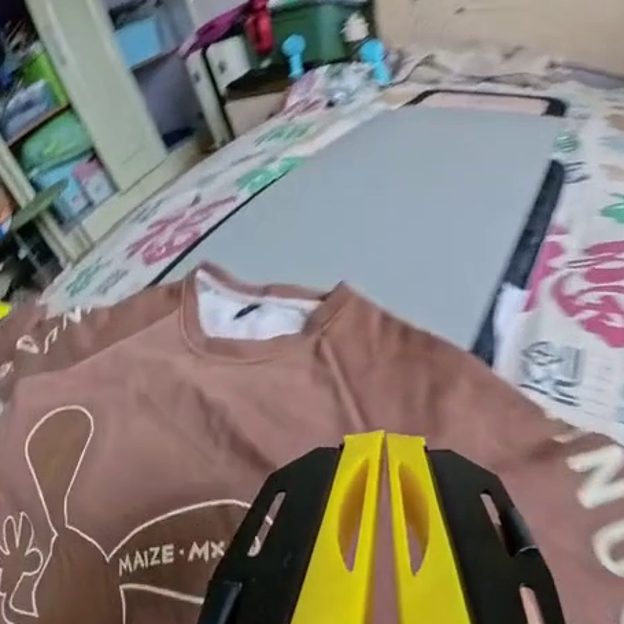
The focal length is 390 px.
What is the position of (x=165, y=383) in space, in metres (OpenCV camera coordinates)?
(-0.203, 0.087, 0.514)

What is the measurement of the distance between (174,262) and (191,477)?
0.517m

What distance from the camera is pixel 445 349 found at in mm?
413

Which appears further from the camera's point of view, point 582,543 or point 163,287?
point 163,287

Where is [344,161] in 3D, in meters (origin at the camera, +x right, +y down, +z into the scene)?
(0.069, -0.377, 0.956)

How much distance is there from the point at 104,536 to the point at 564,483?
503 millimetres

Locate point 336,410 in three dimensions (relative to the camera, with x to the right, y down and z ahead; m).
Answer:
(0.025, 0.102, 0.397)

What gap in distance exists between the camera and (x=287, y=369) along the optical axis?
46.2 cm

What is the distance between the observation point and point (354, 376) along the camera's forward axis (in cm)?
42.3

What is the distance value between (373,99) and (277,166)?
689 mm

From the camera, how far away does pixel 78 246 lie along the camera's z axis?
274.7 cm

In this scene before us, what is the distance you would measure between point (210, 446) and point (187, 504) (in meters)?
0.070

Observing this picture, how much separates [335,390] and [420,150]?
0.737 meters

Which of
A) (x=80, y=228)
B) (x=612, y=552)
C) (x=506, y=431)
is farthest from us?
(x=80, y=228)

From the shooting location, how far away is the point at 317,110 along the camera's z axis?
1.525 m

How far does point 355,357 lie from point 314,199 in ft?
1.554

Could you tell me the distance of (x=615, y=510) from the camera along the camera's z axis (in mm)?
243

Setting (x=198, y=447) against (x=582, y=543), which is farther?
(x=198, y=447)

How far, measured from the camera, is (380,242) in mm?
634

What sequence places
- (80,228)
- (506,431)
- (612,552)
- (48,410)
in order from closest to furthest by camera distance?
(612,552) → (506,431) → (48,410) → (80,228)

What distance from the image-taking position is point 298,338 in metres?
0.494

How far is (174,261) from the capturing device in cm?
80.5

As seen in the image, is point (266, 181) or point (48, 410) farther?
point (266, 181)
